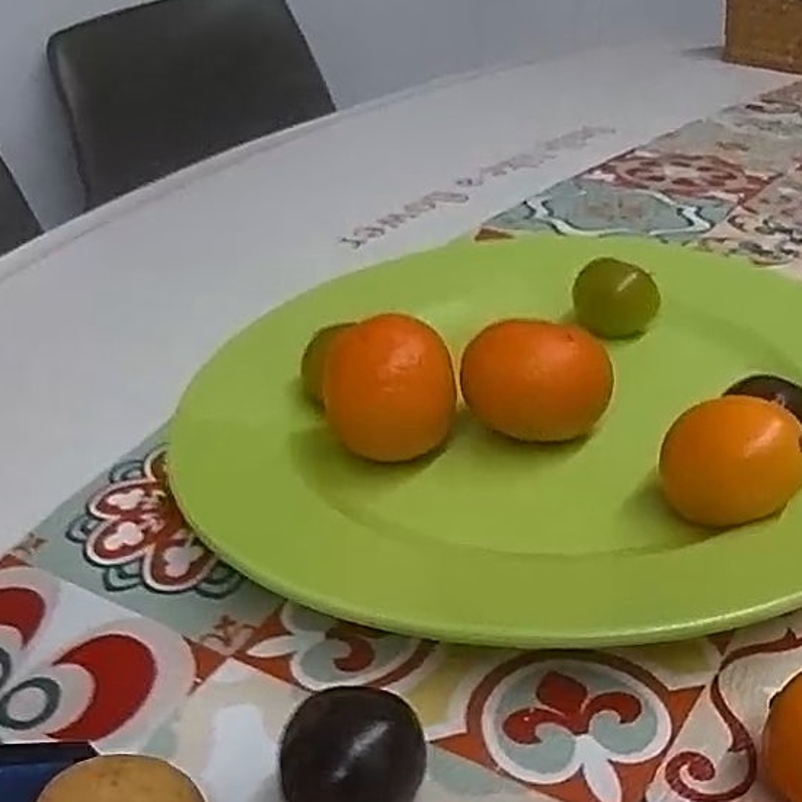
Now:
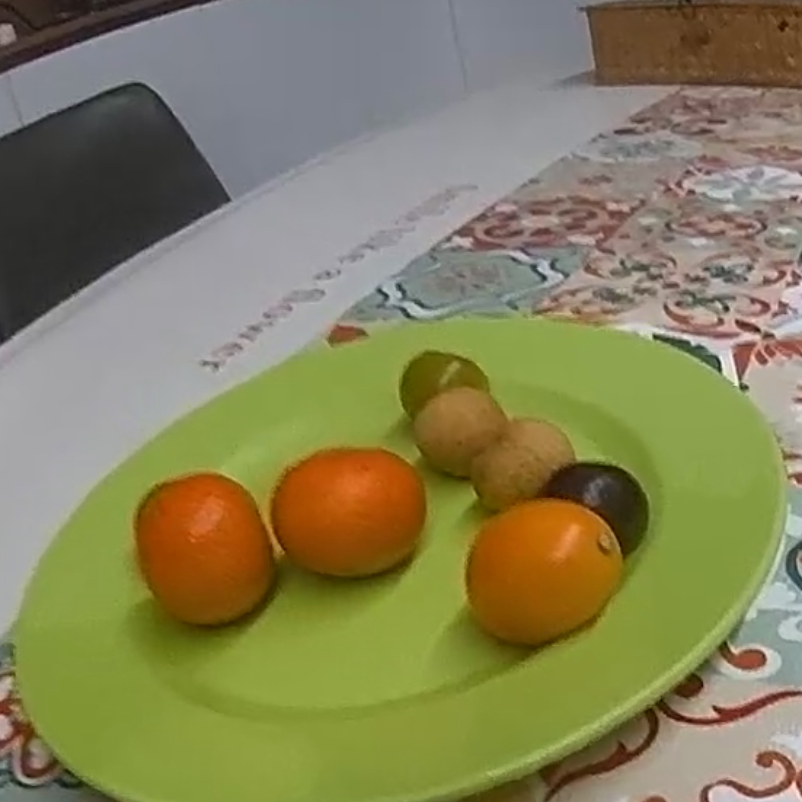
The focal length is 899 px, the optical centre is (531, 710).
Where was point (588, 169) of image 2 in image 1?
[724, 135]
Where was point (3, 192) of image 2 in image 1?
[115, 64]
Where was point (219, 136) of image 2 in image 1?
[333, 45]
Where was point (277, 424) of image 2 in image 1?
[441, 298]
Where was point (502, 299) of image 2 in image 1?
[651, 233]
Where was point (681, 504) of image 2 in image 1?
out of view
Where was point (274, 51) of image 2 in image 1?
out of view
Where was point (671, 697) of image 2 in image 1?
out of view
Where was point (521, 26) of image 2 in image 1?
out of view
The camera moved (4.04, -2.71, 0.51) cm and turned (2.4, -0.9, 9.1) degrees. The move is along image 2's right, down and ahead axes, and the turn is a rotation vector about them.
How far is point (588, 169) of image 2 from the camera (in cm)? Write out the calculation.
Match in image 1: (724, 135)
Lens distortion: too large to triangulate
Depth ≈ 53.5 cm
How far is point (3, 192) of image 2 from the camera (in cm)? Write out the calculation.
Match in image 1: (115, 64)
Lens distortion: too large to triangulate
Depth ≈ 80.8 cm
